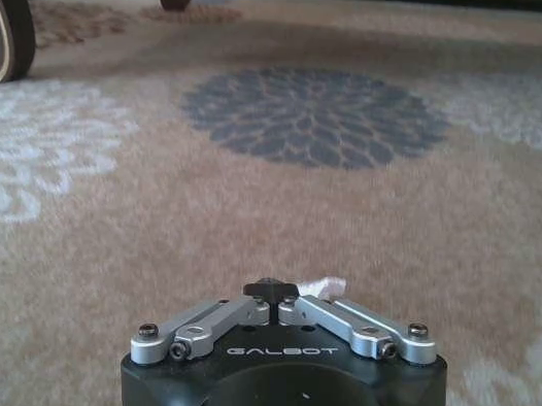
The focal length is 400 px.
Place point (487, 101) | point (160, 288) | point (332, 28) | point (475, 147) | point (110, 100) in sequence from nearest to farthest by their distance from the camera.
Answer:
point (160, 288) < point (475, 147) < point (110, 100) < point (487, 101) < point (332, 28)

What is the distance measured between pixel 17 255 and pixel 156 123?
10.12 inches

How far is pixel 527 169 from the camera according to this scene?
46.2cm

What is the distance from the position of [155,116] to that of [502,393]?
46.4cm

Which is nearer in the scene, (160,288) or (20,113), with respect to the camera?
(160,288)

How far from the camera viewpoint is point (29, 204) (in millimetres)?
353

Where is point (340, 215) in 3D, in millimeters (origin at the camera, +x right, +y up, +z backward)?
(62, -12, -370)

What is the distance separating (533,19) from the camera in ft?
4.272

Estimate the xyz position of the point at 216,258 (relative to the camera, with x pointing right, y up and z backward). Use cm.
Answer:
(-4.2, -4.3, -31.3)

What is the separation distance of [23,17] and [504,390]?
72.0 centimetres

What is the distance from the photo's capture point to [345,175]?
16.93 inches

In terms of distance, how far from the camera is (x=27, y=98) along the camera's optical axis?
55.7 centimetres

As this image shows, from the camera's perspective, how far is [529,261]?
33.4 centimetres

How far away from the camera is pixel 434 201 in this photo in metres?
0.398

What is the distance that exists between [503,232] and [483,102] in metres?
0.347

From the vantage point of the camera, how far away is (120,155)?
437 millimetres

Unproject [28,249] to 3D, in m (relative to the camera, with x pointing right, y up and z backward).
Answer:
(-0.191, -0.037, -0.305)

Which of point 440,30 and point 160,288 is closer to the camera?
point 160,288

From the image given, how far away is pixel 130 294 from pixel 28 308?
6.7 centimetres

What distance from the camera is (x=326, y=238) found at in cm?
34.3

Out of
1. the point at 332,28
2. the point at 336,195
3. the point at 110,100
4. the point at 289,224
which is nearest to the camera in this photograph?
the point at 289,224

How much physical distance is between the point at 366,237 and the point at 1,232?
1.000ft
